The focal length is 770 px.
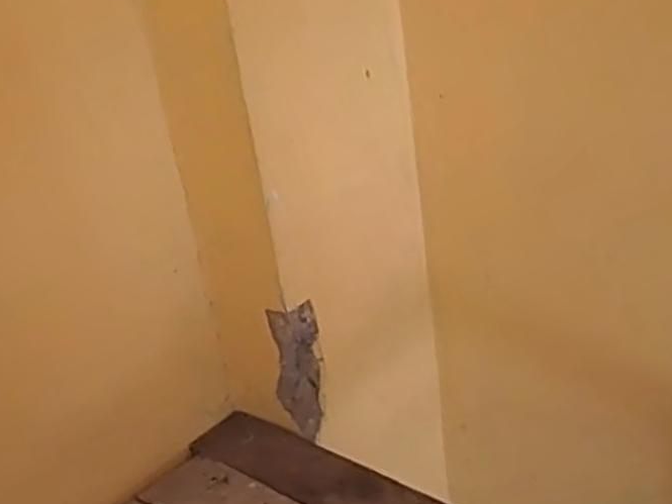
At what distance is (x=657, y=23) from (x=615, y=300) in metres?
0.266

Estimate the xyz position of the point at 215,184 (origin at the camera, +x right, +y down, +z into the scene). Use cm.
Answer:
(-11.7, -6.5, 76.5)

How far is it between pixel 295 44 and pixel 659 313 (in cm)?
43.3

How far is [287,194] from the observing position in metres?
0.718

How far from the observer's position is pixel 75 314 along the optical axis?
0.716 metres

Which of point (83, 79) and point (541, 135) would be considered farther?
point (541, 135)

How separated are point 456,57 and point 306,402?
0.383m

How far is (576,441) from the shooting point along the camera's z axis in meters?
0.842

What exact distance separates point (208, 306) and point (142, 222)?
109 mm

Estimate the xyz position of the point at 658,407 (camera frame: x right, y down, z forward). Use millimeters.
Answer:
(331, 160, 772)

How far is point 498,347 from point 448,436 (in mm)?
164

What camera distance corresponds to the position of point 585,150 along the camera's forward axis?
757 mm

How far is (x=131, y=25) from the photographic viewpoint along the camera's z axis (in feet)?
2.306

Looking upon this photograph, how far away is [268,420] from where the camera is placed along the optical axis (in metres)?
0.808

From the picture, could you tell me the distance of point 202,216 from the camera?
76.9 cm

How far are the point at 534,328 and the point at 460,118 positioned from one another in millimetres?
242

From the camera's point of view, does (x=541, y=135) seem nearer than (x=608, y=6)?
No

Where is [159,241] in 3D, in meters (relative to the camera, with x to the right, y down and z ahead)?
(-0.171, -0.008, 0.757)

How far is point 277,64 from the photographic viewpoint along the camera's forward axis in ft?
2.244

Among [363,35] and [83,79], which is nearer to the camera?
[83,79]

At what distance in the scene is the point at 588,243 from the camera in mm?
777
